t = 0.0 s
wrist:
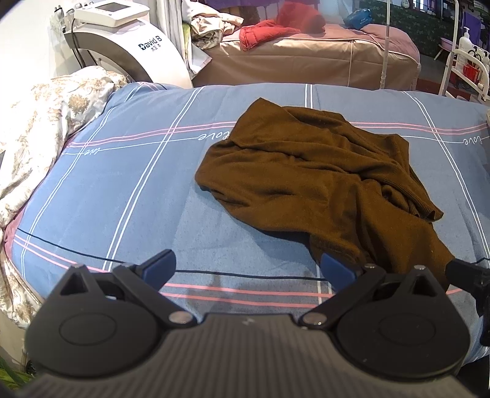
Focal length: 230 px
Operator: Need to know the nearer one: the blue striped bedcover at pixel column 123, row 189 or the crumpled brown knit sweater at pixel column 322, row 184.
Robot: Looks like the crumpled brown knit sweater.
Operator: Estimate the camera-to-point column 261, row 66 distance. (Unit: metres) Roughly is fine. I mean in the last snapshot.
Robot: Maybe 0.98 m.
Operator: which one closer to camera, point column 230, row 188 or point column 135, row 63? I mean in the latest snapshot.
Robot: Pretty sure it's point column 230, row 188.
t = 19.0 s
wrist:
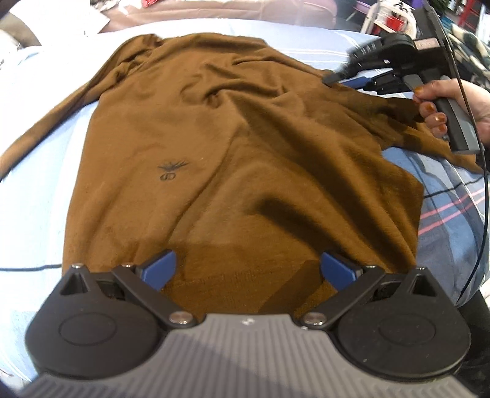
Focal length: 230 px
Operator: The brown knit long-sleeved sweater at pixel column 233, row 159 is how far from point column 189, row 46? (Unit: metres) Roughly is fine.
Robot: Close to 0.20 m.
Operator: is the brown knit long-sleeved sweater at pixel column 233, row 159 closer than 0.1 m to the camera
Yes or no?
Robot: No.
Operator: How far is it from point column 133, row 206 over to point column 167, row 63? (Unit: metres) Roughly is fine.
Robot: Close to 0.20 m.
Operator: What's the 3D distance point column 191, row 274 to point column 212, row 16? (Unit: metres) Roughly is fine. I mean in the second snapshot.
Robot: Somewhere around 1.02 m.
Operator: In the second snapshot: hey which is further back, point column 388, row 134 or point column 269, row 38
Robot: Looks like point column 269, row 38.
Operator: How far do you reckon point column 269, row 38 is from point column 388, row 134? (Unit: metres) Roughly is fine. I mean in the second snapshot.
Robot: I get 0.24 m.
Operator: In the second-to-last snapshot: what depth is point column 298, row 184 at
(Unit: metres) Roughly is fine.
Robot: That's 0.29 m.
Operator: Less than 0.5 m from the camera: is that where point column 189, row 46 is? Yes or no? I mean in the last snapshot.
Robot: Yes.
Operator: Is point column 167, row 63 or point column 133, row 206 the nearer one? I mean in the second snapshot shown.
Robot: Point column 133, row 206 is nearer the lens.
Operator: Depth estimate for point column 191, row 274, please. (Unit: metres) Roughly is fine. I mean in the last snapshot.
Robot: Depth: 0.13 m.
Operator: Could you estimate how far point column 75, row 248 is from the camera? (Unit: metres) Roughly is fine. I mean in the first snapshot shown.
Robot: Approximately 0.29 m.
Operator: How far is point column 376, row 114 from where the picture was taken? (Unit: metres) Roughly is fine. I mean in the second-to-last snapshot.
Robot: 0.40 m.
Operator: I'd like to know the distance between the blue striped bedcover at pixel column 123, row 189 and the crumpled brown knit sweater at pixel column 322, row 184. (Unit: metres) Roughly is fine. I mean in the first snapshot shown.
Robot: Just about 0.32 m.
